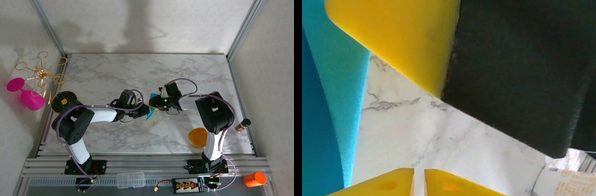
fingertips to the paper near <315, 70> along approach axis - 27mm
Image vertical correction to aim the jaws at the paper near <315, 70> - up
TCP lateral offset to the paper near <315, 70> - left: 35mm
